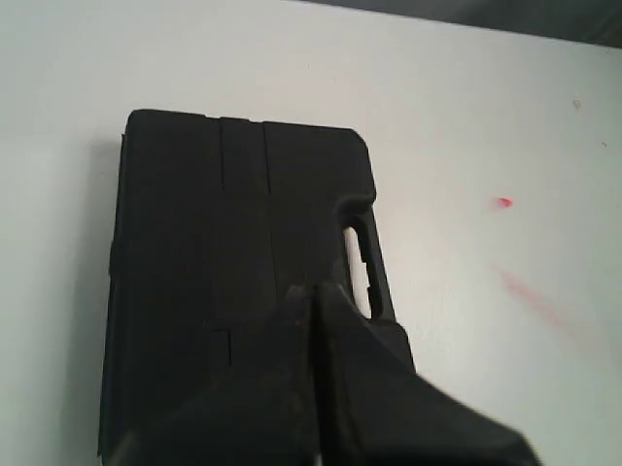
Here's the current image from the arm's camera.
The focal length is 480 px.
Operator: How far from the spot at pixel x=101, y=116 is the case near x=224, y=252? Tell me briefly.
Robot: Approximately 19.5 cm.
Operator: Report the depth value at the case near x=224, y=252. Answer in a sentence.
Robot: I'd estimate 34.4 cm.
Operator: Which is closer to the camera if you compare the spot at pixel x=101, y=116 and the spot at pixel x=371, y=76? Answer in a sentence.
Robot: The spot at pixel x=101, y=116 is in front.
